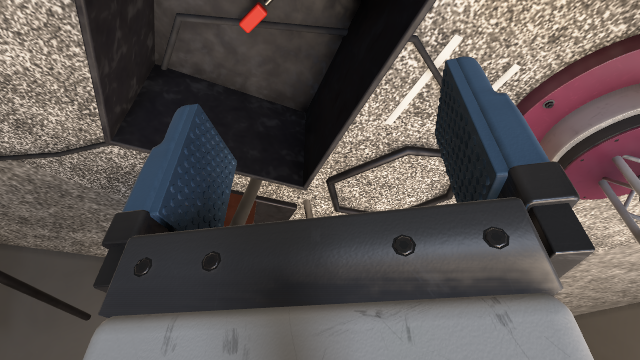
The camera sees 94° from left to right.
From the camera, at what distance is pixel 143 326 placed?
63mm

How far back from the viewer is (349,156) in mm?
981

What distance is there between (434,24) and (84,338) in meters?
1.94

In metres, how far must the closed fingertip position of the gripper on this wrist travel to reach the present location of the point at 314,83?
0.65

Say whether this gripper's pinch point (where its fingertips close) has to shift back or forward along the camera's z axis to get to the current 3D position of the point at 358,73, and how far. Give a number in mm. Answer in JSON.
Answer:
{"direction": "forward", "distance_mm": 385}

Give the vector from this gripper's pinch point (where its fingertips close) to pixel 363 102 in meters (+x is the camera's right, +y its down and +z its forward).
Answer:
(0.068, -0.098, 0.351)

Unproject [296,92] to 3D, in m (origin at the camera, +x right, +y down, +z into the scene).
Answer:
(-0.060, -0.223, 0.766)

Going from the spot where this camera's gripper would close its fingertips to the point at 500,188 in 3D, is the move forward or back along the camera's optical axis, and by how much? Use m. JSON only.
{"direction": "back", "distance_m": 0.049}

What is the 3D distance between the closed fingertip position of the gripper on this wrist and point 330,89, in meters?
0.55

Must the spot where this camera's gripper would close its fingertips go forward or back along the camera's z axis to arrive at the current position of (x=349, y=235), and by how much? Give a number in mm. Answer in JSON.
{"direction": "back", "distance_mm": 63}

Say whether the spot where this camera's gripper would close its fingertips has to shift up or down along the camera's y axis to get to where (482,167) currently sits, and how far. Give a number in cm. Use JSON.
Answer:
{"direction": "down", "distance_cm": 2.3}

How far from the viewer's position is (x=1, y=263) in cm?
147.7

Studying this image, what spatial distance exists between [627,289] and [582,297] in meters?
0.27

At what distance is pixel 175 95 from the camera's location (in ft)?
2.20

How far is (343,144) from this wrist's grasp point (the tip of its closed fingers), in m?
0.81

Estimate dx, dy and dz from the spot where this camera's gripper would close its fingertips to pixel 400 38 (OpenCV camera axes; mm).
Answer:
(106, -162, 270)

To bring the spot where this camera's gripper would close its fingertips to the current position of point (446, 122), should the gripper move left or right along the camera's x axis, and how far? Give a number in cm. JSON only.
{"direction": "right", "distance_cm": 4.7}

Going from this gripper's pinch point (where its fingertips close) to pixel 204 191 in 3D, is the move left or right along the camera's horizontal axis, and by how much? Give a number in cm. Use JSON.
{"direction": "left", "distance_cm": 4.7}

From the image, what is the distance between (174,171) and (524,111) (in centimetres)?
91.2

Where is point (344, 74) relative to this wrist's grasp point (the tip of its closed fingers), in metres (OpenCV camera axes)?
(0.046, -0.179, 0.455)
